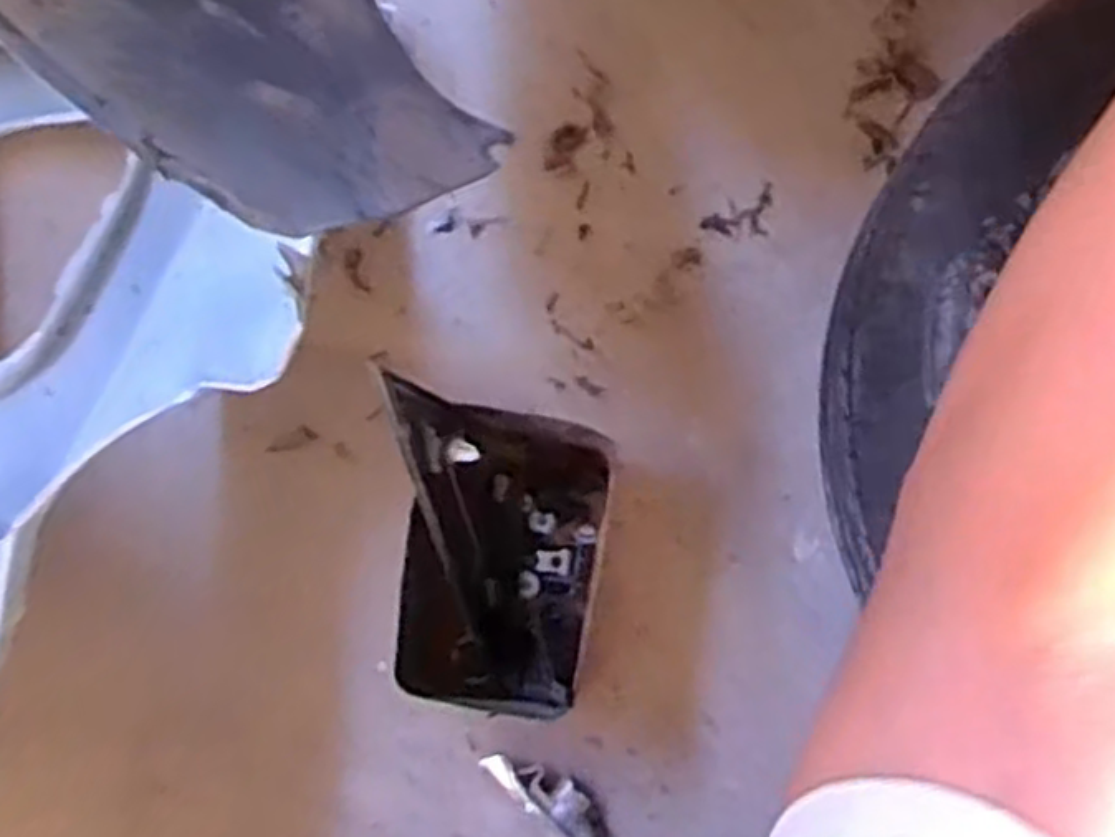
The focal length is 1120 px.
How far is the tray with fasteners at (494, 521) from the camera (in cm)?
65.3
